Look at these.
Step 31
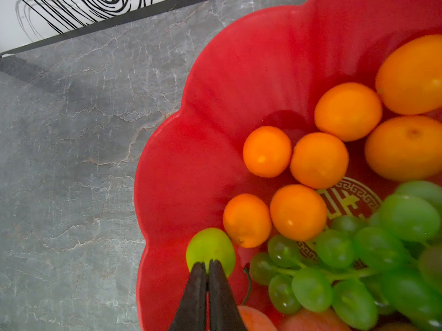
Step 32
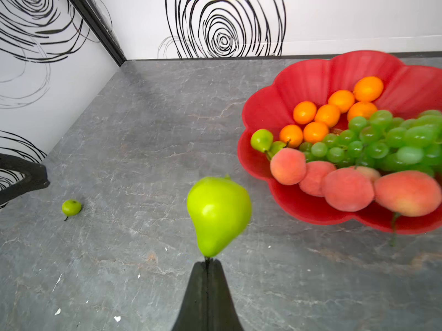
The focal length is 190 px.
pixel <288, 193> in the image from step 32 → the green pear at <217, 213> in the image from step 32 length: 6.9 in
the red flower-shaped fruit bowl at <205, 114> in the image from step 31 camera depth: 5.2 in
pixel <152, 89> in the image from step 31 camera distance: 7.9 in
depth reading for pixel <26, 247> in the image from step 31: 9.7 in
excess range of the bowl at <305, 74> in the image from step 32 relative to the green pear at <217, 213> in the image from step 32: 9.0 in
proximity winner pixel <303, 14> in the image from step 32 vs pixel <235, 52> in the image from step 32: pixel <303, 14> in the image from step 32
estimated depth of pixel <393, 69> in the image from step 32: 10.4 in
